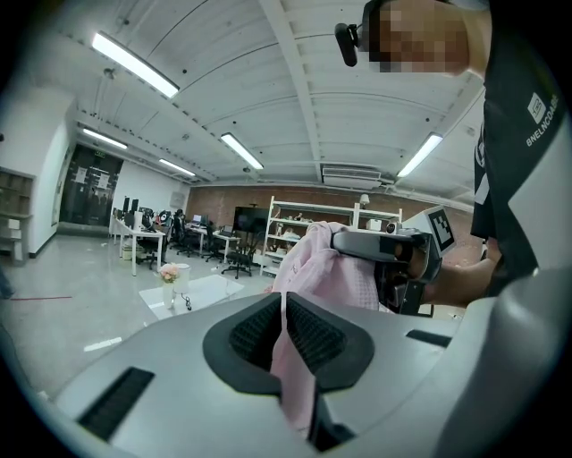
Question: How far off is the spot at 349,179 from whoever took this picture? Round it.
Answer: Roughly 3.2 m

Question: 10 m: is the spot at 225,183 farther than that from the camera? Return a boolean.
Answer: False

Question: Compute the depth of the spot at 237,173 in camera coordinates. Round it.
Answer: Roughly 4.8 m

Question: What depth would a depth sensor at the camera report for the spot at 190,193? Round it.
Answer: Roughly 6.0 m

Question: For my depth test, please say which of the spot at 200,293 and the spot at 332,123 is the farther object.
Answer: The spot at 332,123

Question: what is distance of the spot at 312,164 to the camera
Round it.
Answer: Roughly 3.4 m

